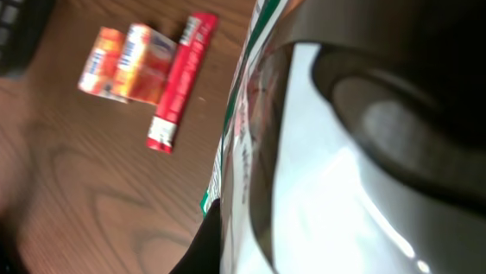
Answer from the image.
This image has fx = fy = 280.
- Would you mind estimating how wide the small orange box located at (149, 49) is? Measure in meters.
- The estimated width of the small orange box located at (149, 49) is 0.048 meters.
- Roughly how long would you say the small orange box located at (149, 49) is? Measure in meters.
- In the real world, the longest dimension of the small orange box located at (149, 49) is about 0.073 meters.
- How far back from the lens is the barcode located at (194, 21)? Measure in meters.
- The scene depth at the barcode located at (194, 21) is 0.304 meters.
